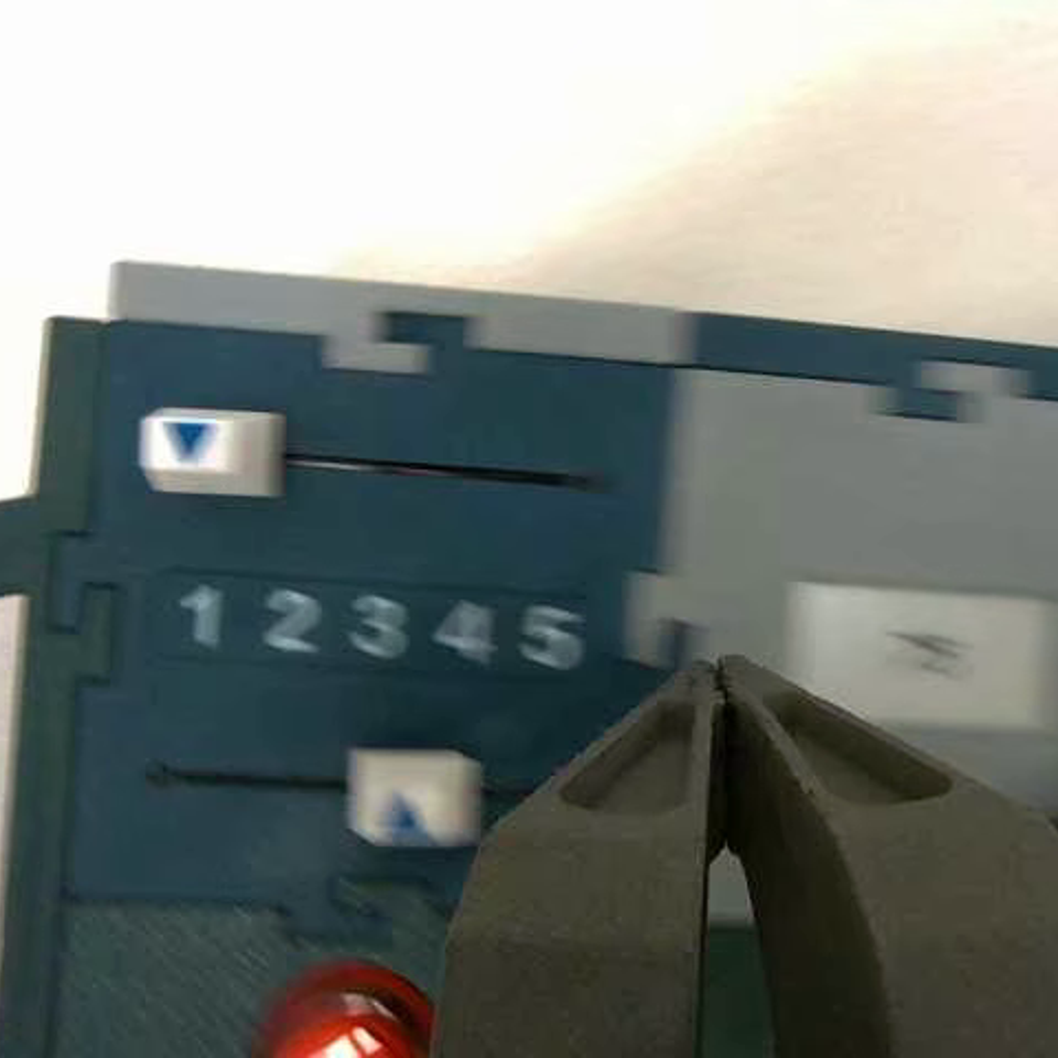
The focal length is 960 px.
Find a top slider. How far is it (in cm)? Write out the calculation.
Location: (212, 448)
Endpoints: (210, 495), (213, 412)
Apparent span = sqrt((213 - 210)^2 + (495 - 412)^2) = 83 px
Actual span ≈ 1.4 cm
Distance = focal length * actual span / apparent span = 960 * 1.4 / 83 = 16.2 cm
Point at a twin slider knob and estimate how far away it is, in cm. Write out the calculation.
Location: (415, 799)
Endpoints: (347, 799), (481, 799)
Apparent span = 481 - 347 = 134 px
Actual span ≈ 2.2 cm
Distance = focal length * actual span / apparent span = 960 * 2.2 / 134 = 15.8 cm
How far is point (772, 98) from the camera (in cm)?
26.1
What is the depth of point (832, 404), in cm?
17.3
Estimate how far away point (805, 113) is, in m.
0.261
